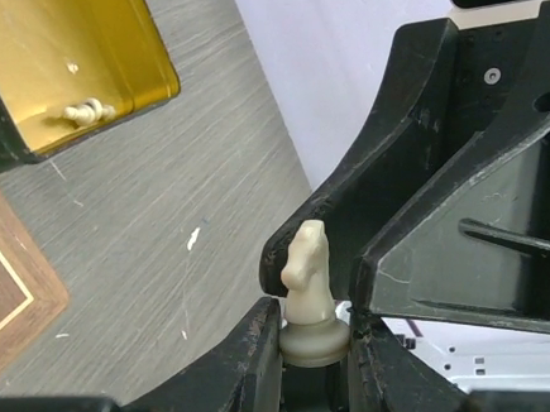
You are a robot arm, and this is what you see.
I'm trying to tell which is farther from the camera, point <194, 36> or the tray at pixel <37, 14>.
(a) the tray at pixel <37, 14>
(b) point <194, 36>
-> (b) point <194, 36>
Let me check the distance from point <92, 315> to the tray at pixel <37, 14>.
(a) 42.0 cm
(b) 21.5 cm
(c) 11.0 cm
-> (b) 21.5 cm
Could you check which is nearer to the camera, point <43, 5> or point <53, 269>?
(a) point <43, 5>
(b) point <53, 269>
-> (b) point <53, 269>
